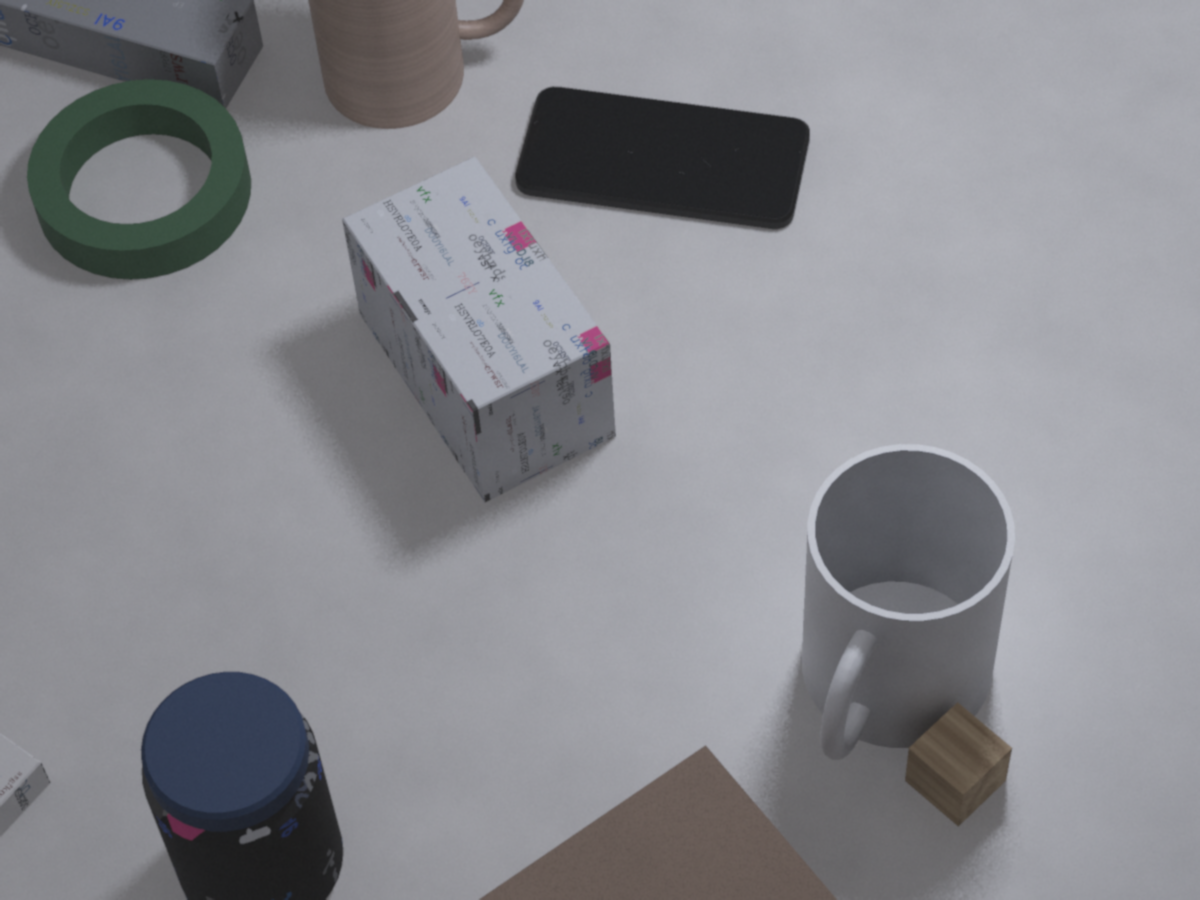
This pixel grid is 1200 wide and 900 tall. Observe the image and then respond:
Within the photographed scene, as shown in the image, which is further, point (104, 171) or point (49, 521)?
point (104, 171)

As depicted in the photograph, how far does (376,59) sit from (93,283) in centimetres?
17.8

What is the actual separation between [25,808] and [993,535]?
43.7cm

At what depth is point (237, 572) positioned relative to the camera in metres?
1.289

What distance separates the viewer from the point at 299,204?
55.32 inches

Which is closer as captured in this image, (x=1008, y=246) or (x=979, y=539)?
(x=979, y=539)

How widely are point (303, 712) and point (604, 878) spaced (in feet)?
0.567

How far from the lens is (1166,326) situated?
4.409ft

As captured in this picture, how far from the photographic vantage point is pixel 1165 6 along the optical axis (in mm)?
1454

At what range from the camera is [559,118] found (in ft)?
4.653

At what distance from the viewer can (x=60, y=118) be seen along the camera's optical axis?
141.0 cm

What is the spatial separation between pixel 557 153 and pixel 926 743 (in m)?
0.382

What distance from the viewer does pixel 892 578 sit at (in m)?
1.266

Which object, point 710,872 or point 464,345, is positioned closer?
point 710,872

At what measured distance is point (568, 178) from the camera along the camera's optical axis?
1.397m

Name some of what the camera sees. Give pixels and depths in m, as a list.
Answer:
- phone (663, 157): 1.402 m
- mug (904, 562): 1.254 m

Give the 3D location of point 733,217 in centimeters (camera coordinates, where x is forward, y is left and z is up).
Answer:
(138.2, -6.6, 11.5)

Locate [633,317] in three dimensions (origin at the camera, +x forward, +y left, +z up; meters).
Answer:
(1.359, -0.016, 0.064)
